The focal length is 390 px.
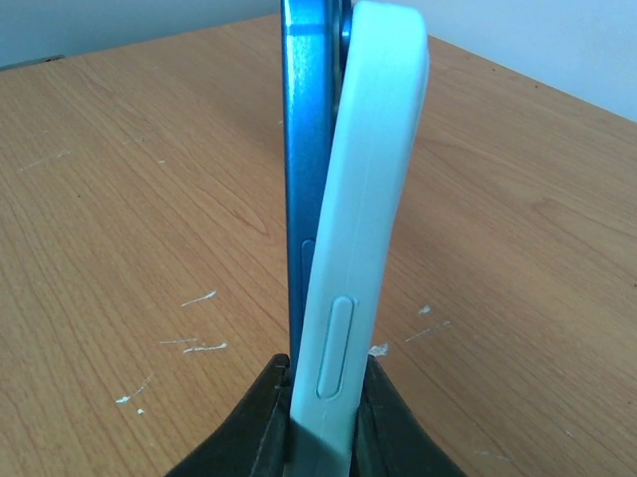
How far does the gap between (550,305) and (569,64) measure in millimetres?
310

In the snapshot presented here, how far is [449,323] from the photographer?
0.213 meters

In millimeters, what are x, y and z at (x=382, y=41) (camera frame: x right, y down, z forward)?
(9, -29, 57)

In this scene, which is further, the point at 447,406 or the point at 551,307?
the point at 551,307

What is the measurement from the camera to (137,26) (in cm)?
48.4

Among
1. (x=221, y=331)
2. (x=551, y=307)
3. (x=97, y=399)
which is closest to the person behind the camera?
(x=97, y=399)

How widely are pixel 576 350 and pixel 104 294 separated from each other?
25.3 centimetres

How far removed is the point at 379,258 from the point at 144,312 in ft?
0.584

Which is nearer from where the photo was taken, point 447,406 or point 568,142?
point 447,406

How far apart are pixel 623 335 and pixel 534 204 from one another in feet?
0.349

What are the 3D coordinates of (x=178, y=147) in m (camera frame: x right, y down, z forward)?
(-0.109, -0.070, 0.303)

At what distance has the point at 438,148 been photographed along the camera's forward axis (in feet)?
1.071

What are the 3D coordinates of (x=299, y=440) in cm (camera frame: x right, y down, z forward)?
(-0.3, 3.5, 6.9)

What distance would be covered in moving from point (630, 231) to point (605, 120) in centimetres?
16.7

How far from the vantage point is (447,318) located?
21.4 centimetres

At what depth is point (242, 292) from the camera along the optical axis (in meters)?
0.217

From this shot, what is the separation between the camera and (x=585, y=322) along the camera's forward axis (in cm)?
21.9

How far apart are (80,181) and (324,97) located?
0.865 feet

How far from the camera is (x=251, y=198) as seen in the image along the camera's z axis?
0.883 ft

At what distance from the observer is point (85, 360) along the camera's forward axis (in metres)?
0.184

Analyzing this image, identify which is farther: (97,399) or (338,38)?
(97,399)

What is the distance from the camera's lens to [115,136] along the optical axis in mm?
307

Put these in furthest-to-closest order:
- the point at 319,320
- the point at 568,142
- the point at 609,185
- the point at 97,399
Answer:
the point at 568,142 > the point at 609,185 > the point at 97,399 > the point at 319,320
